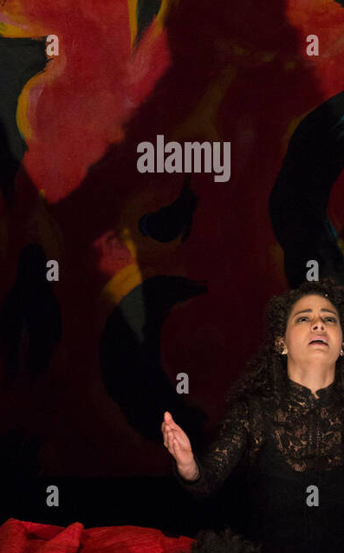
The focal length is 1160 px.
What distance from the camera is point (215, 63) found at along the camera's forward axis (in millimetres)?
4326

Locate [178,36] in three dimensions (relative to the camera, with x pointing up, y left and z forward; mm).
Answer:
(904, -26, 4320)

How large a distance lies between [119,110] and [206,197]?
464mm

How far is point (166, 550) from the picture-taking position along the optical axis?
3.94 m

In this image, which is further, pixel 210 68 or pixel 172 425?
pixel 210 68

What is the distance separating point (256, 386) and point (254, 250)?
0.59m

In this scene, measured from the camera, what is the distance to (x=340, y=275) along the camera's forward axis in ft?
14.2

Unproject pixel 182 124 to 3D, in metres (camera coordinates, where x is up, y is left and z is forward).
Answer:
(0.57, -0.04, 4.33)

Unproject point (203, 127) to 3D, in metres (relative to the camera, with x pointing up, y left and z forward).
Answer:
(0.56, -0.12, 4.33)

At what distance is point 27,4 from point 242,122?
36.4 inches

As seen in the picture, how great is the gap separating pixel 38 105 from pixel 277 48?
3.05 ft

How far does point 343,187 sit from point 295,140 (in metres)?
0.25

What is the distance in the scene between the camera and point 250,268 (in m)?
4.34

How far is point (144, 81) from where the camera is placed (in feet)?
14.2

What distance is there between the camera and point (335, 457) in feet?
12.6

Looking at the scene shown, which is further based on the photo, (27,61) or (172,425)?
(27,61)

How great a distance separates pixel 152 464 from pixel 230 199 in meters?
1.03

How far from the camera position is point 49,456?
14.2ft

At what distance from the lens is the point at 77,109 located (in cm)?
432

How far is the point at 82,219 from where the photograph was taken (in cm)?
433
